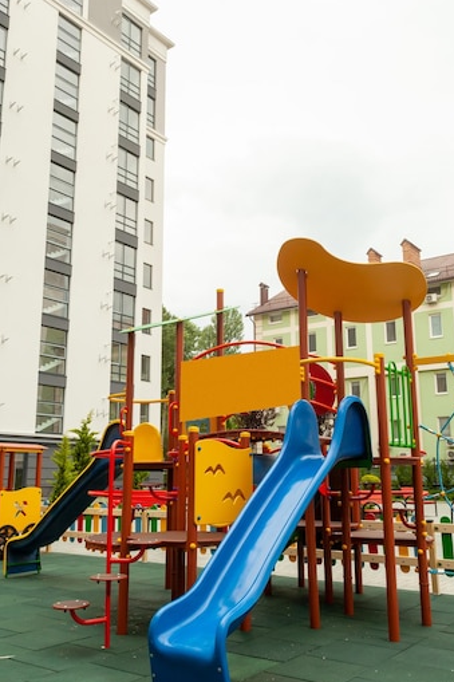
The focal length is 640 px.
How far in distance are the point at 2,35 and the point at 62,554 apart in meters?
23.3

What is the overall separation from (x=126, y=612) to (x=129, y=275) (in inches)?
1052

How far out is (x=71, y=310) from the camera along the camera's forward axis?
1138 inches

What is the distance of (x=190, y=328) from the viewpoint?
4792 centimetres

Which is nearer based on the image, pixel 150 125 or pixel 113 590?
pixel 113 590

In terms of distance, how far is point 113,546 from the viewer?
6.97m

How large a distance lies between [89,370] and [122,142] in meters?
12.1

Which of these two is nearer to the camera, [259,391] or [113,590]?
[259,391]

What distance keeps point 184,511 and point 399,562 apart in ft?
10.9

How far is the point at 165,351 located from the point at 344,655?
43.0 m

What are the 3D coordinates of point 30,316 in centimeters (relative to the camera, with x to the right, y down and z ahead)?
(-827, -101, 2692)

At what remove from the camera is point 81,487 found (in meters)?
9.29

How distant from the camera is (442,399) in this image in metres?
36.3

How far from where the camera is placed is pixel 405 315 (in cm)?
830

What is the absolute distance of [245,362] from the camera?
22.8 ft

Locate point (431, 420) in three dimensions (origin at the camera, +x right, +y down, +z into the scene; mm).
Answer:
(11479, 4428, 36361)

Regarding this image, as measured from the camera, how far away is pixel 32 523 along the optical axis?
13.5 m

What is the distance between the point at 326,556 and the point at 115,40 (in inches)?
1242

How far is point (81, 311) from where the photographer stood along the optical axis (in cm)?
2924

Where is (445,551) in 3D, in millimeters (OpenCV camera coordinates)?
(3166, 3051, 9422)

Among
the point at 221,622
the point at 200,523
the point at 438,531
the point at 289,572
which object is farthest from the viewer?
the point at 289,572

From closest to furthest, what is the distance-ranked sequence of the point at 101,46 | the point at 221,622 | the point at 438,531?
1. the point at 221,622
2. the point at 438,531
3. the point at 101,46

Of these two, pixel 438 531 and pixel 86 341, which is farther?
pixel 86 341
